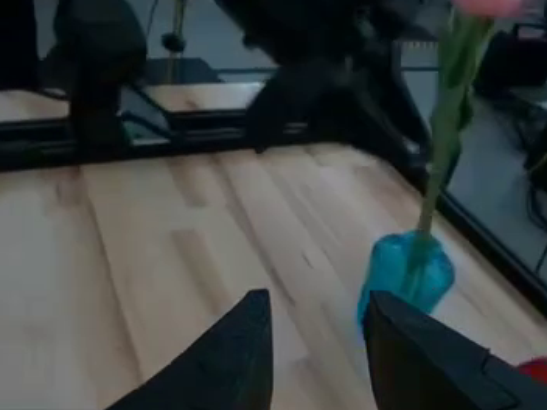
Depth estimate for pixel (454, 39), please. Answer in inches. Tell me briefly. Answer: It's about 10.0 inches away.
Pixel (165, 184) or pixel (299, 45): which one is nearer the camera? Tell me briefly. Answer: That's pixel (299, 45).
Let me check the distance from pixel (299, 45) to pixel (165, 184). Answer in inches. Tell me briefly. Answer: About 10.9 inches, straight-line.
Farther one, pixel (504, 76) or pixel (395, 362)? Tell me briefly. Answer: The more distant is pixel (504, 76).
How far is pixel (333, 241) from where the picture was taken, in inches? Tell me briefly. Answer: It's about 20.7 inches away.
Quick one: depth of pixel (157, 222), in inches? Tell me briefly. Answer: It's 19.7 inches away.
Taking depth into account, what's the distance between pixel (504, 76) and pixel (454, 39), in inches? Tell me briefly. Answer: It comes to 123.2 inches.
